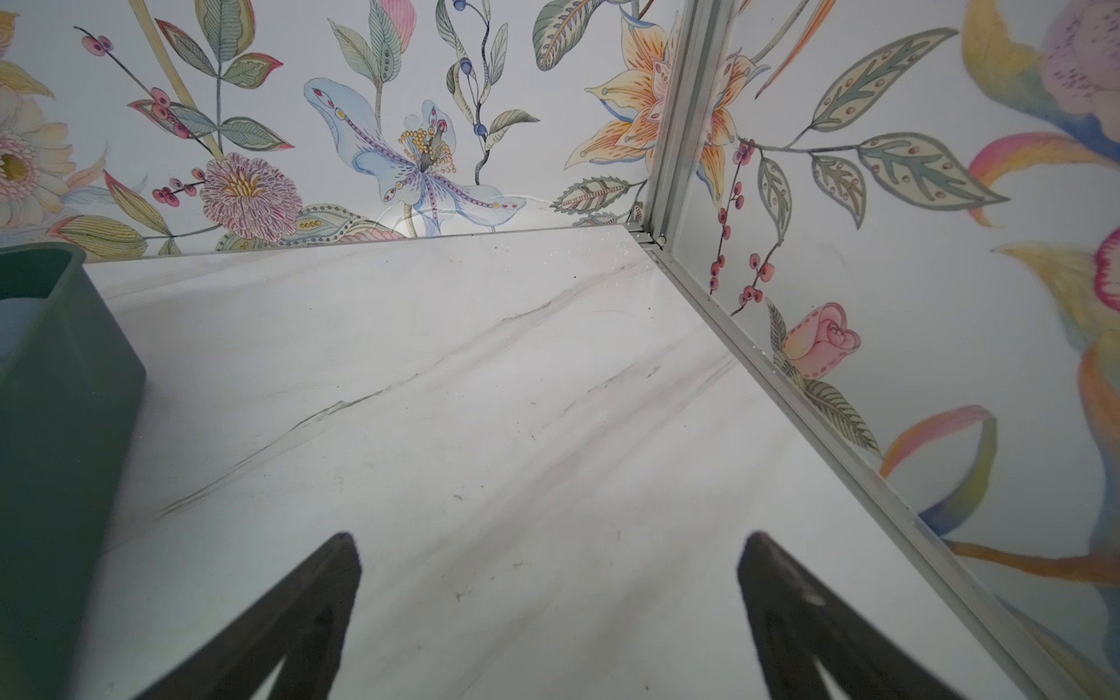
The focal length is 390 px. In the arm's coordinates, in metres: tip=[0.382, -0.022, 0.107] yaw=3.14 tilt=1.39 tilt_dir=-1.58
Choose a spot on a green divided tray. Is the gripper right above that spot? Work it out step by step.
Green divided tray: pixel (83, 419)
Where the gripper would land: (531, 682)
Offset right in the picture ≈ -0.221 m
Offset up in the picture ≈ 0.087 m
Picture right, in the arm's axes = (cos(yaw), sin(yaw)) = (cos(3.14), sin(3.14)) = (-1.000, 0.002)
Picture up, in the arm's axes = (-sin(yaw), cos(yaw)) = (-0.002, -1.000)
Move = offset right × picture right + offset up × picture up = -0.221 × (-1.000, 0.002) + 0.087 × (-0.002, -1.000) = (0.221, -0.087) m
Target = tip + move = (0.382, -0.022) + (0.221, -0.087) = (0.603, -0.109) m
Length of the move = √(0.221² + (-0.087)²) = 0.238 m
Lined up (within 0.02 m)? 0.238 ≥ 0.02, so no
